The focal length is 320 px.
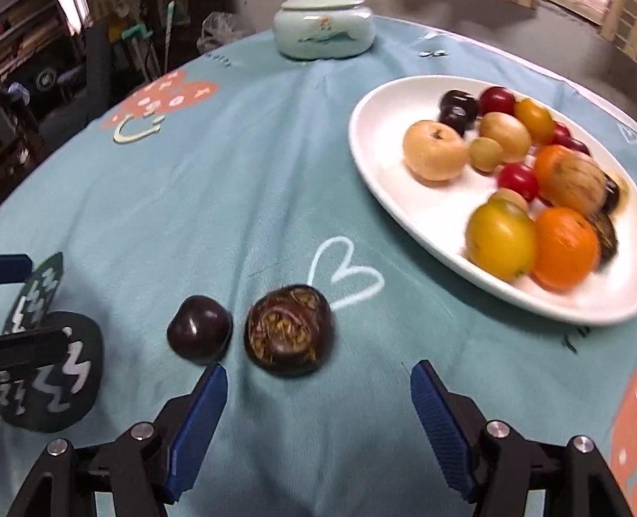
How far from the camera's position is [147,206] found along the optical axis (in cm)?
21.1

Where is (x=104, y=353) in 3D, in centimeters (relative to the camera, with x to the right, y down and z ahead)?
(-12.2, 5.1, 14.7)

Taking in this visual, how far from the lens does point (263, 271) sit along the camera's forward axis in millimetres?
170

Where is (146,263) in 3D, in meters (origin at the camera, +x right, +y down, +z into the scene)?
(-0.108, 0.002, 0.181)

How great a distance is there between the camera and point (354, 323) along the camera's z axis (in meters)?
0.150

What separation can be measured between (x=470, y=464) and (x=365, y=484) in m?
0.067

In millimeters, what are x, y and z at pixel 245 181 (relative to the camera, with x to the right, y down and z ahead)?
(-50, -54, 213)

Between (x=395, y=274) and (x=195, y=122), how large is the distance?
23.8cm

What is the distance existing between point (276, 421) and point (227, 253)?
9.8cm

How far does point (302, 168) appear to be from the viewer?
0.216 m

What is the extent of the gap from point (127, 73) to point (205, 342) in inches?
117.47

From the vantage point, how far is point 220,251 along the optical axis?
0.181 metres

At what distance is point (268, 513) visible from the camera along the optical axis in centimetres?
10.2

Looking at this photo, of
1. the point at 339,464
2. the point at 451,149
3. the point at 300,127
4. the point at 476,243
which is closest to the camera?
the point at 339,464

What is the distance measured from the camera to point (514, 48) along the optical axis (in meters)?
0.678

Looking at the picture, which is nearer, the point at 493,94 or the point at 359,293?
the point at 359,293

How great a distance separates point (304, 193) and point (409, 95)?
139 mm

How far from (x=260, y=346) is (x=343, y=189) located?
11.5 cm

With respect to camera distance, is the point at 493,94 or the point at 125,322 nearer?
the point at 125,322

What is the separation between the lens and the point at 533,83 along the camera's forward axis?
12.77 inches

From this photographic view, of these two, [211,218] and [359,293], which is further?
[211,218]

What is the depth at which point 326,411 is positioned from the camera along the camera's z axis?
0.128 m

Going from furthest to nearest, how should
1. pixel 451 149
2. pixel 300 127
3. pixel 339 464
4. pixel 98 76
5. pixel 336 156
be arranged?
pixel 98 76, pixel 300 127, pixel 336 156, pixel 451 149, pixel 339 464
